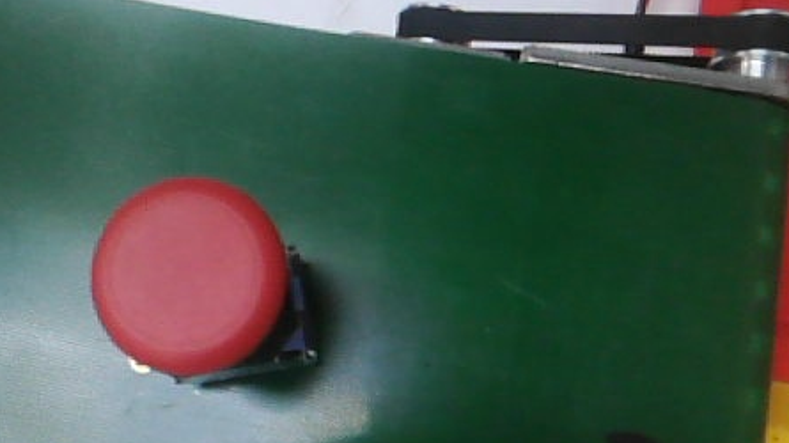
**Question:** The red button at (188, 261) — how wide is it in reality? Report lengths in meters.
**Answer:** 0.038 m

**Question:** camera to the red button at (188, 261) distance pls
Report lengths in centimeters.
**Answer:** 16.6 cm

